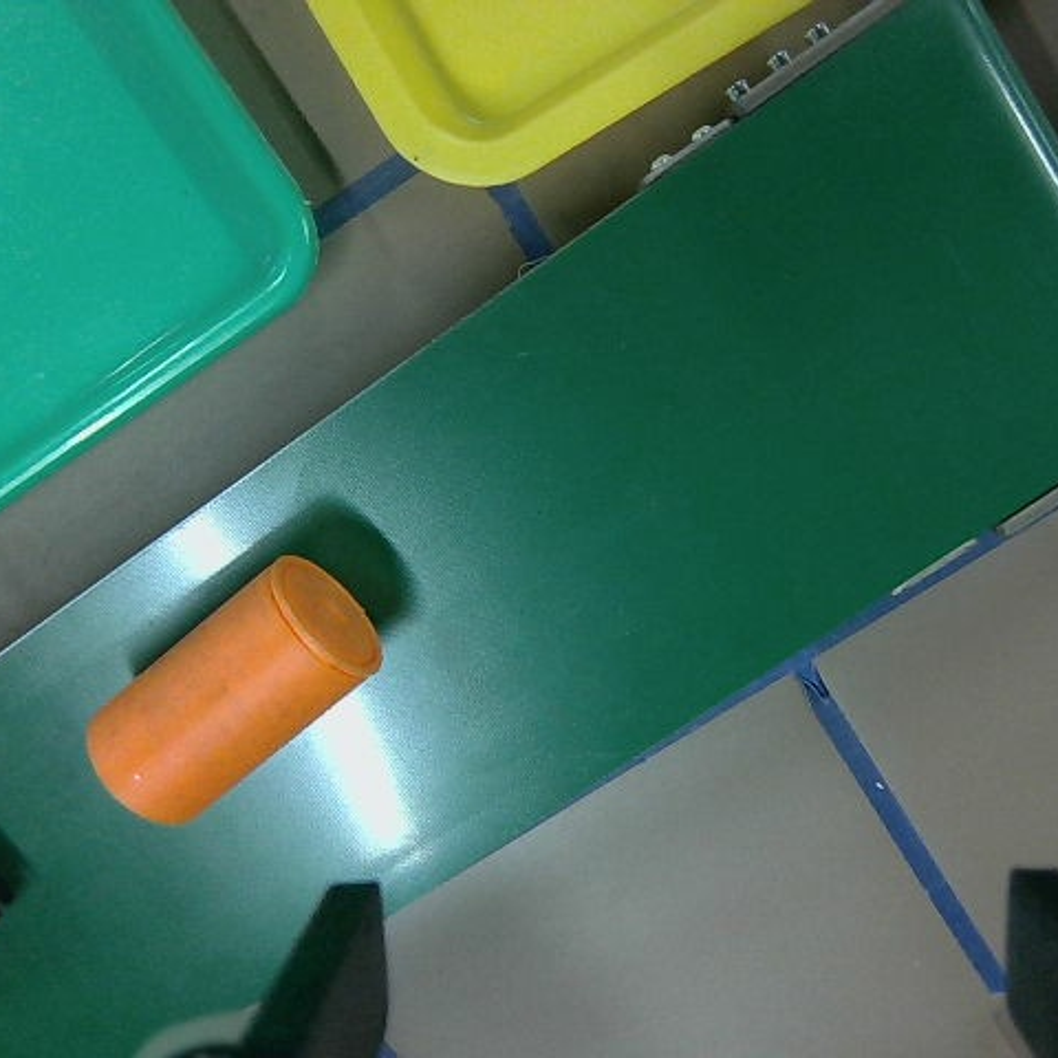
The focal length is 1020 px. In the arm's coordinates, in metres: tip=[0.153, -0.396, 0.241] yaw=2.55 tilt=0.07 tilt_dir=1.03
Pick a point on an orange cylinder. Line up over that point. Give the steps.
Orange cylinder: pixel (287, 644)
Going straight down, the gripper lands at: (649, 624)
Offset right in the picture: about -0.109 m
Offset up in the picture: about 0.003 m
Picture right, in the arm's axes = (cos(yaw), sin(yaw)) = (cos(2.55), sin(2.55)) = (-0.830, 0.558)
Picture up, in the arm's axes = (-sin(yaw), cos(yaw)) = (-0.558, -0.830)
Move = offset right * picture right + offset up * picture up = -0.109 * (-0.830, 0.558) + 0.003 * (-0.558, -0.830) = (0.089, -0.063) m
Target = tip + move = (0.153, -0.396) + (0.089, -0.063) = (0.242, -0.459) m
Length of the move = sqrt(0.089^2 + (-0.063)^2) = 0.109 m
Lined up to begin with (within 0.02 m)? 0.109 >= 0.02, so no
